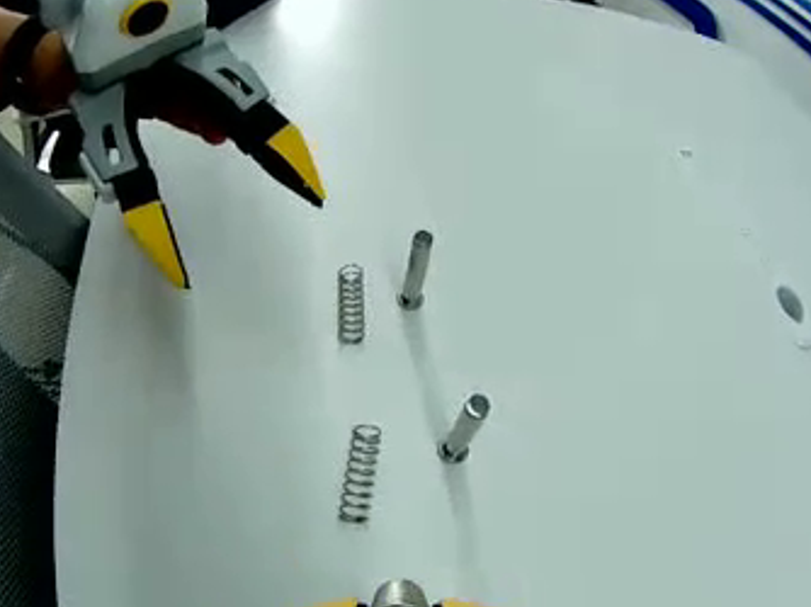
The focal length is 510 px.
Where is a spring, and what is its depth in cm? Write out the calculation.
Pixel: (355, 501)
Opposite edges: (353, 520), (366, 426)
Size in pixels = √((366 − 353)² + (520 − 426)²) = 95 px
Actual size ≈ 5.1 cm
Depth = focal length × actual size / size in pixels = 510 × 5.1 / 95 = 27.4 cm
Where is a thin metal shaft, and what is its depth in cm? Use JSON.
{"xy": [409, 297], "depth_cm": 31.7}
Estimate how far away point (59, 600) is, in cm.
20.6
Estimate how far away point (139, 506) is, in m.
0.241
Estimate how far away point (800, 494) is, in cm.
28.2
